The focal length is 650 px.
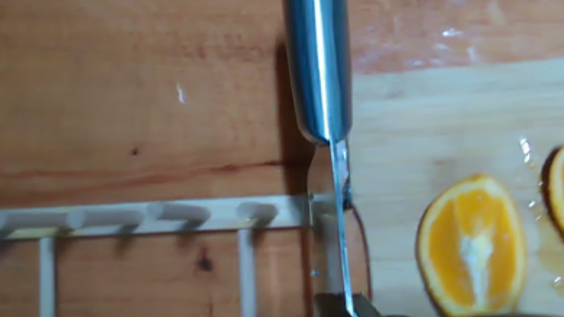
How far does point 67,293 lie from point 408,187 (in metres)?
0.229

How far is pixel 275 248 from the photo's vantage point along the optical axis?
411mm

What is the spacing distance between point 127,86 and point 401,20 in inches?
7.19

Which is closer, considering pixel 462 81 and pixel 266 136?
pixel 462 81

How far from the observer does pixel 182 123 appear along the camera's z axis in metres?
0.427

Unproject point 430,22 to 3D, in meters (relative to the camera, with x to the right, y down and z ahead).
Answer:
(0.092, -0.085, 0.417)

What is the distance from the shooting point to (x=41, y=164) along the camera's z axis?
1.424 ft

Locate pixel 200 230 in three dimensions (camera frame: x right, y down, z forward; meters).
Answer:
(-0.051, 0.046, 0.408)

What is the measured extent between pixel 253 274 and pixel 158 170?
9.2cm

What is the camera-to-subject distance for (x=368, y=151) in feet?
1.297

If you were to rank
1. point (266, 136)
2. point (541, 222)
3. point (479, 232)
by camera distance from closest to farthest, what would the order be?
point (479, 232), point (541, 222), point (266, 136)

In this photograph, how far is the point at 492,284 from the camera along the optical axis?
34.7 centimetres

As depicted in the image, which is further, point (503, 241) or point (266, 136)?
point (266, 136)

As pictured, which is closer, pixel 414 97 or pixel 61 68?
pixel 414 97

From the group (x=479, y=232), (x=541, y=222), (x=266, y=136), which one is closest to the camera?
(x=479, y=232)

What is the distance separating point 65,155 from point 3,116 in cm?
5.5

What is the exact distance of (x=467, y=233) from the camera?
13.88 inches

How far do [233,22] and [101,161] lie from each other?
0.418 feet

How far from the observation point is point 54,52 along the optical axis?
17.39 inches

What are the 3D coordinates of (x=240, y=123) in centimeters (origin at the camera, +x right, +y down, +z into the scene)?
(-2.7, -2.3, 42.3)

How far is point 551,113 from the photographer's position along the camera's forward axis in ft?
1.269

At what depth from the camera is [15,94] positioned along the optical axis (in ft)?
1.448

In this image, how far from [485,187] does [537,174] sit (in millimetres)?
47
